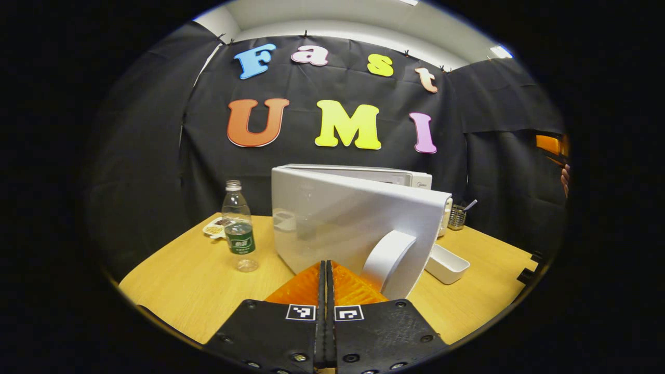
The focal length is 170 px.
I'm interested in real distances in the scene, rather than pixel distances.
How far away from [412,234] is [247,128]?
0.808 meters

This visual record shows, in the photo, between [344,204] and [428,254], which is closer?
[428,254]

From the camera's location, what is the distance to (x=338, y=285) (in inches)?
4.00

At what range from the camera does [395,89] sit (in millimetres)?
794

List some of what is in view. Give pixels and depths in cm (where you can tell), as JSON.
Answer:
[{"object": "tray", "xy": [447, 263]}, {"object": "metal utensil holder", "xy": [457, 216], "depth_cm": 52.4}, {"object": "rounded white handle", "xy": [388, 259], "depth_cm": 10.4}, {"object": "white microwave", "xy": [364, 174], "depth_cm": 35.8}, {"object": "water bottle", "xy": [239, 228]}]

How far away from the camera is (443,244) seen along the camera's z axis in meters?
0.432

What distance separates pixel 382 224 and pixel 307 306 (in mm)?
94

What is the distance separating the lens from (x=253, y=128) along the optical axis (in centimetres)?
67.9

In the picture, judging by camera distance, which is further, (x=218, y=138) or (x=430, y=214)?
(x=218, y=138)

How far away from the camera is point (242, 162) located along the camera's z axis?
684 millimetres

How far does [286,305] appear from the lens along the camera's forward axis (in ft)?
0.220

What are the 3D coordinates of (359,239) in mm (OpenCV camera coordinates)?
(28, 55, 150)

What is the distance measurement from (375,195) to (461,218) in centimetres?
65.0

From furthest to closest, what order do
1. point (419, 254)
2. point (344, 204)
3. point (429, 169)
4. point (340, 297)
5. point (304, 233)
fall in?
point (429, 169) → point (304, 233) → point (344, 204) → point (419, 254) → point (340, 297)

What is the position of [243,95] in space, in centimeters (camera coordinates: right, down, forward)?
(-44.2, -53.7, 63.5)

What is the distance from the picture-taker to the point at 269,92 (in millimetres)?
671

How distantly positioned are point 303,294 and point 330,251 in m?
0.097

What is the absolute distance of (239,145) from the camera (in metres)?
0.670
